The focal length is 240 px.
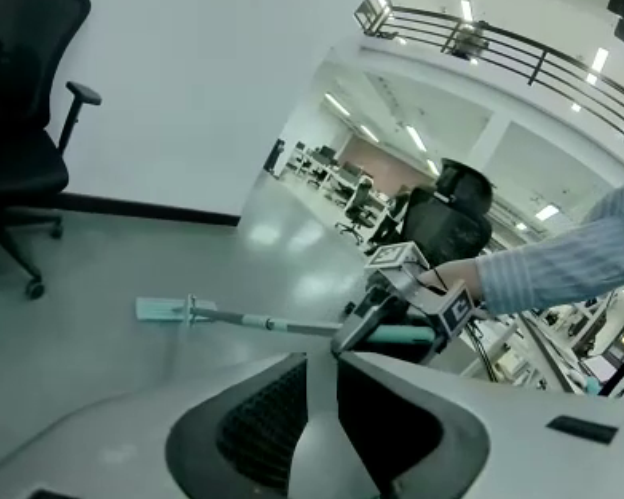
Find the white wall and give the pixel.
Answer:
[171, 23]

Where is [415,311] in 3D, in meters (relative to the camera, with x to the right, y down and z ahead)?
(0.127, 0.078, 0.280)

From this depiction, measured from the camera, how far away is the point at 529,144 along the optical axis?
211.9cm

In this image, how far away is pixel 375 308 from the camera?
0.309m

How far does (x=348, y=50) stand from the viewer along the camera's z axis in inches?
116.77

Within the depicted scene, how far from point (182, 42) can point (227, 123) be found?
1.730 feet

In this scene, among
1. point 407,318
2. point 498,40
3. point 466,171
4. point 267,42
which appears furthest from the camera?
point 498,40

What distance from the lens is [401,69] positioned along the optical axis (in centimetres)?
269.7

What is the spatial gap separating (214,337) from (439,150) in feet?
17.139

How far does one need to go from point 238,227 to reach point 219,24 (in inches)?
58.09

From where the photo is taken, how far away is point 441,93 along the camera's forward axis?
254.4cm

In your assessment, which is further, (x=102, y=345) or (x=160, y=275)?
(x=160, y=275)

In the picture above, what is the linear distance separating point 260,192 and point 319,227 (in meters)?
0.989

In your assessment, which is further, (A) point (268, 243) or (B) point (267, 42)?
(A) point (268, 243)

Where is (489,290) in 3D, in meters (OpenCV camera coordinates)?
(0.227, 0.056, 0.267)

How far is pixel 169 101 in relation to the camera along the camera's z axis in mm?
1015

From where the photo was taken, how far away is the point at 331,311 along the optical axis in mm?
1691

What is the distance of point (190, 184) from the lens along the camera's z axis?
4.679ft
